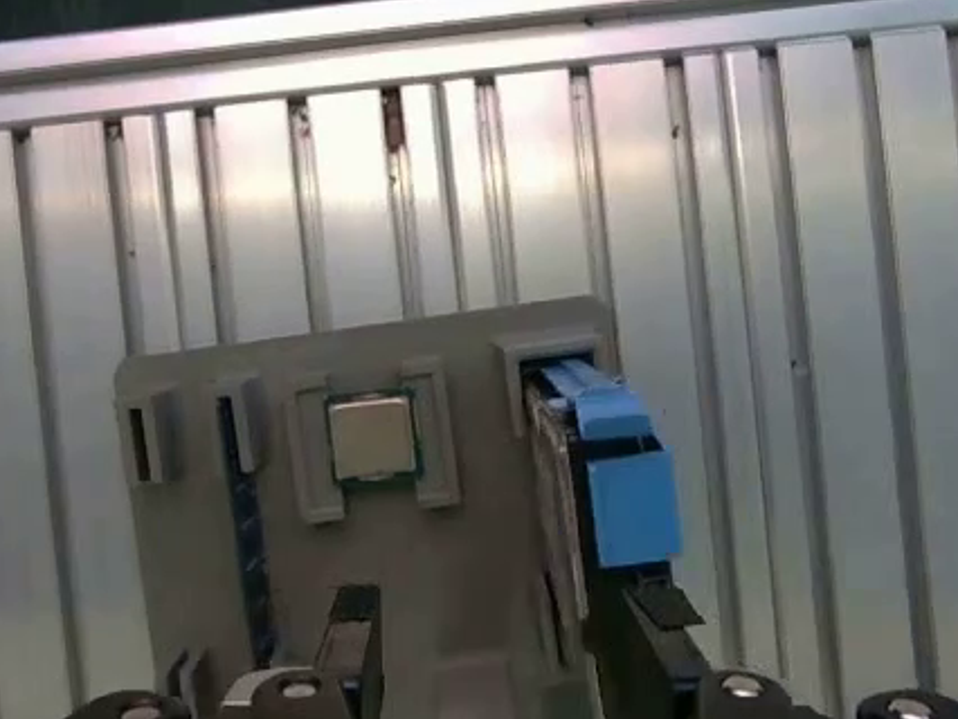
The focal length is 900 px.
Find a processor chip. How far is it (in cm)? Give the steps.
Position in the image: (376, 437)
Edges: (368, 396), (377, 481)
Size in the image = √((377 - 368)² + (481 - 396)²) = 85 px
True size ≈ 3.4 cm
Distance = focal length · true size / size in the image = 900 · 3.4 / 85 = 36.0 cm
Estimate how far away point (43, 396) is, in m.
0.383
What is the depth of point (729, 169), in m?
0.376
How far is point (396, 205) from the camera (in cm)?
38.3
